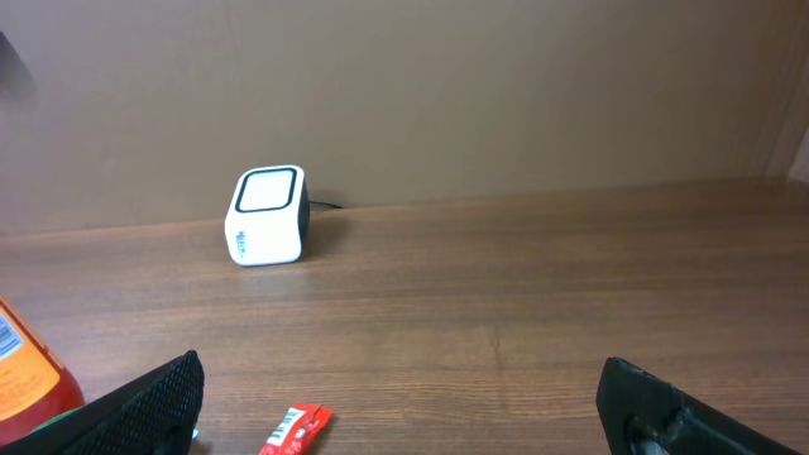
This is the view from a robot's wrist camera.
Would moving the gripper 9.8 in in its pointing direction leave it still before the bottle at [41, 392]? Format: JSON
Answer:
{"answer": false}
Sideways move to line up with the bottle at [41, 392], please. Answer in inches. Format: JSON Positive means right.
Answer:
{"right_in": -9.5}
